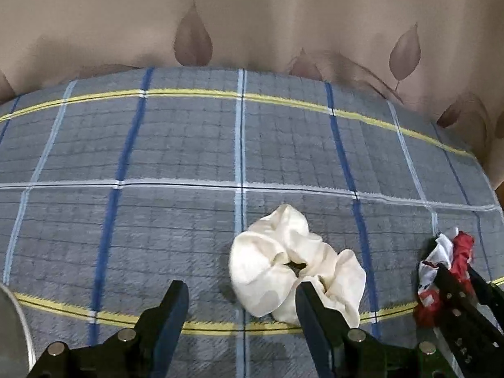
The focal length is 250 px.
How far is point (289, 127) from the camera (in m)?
0.238
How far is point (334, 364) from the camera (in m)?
0.067
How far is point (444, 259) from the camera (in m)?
0.171
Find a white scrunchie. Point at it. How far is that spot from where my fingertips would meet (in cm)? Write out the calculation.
Where the fingertips would meet: at (240, 282), depth ≈ 13.1 cm
White scrunchie: at (264, 285), depth ≈ 14.5 cm
Forward = object depth - fingertip depth = 14.5 - 13.1 = 1.4 cm
Right of the fingertips ≈ 1.4 cm
Down from the fingertips ≈ 0.6 cm
Straight-line distance = sqrt(forward^2 + right^2 + down^2) = sqrt(1.4^2 + 1.4^2 + 0.6^2) = 2.1 cm
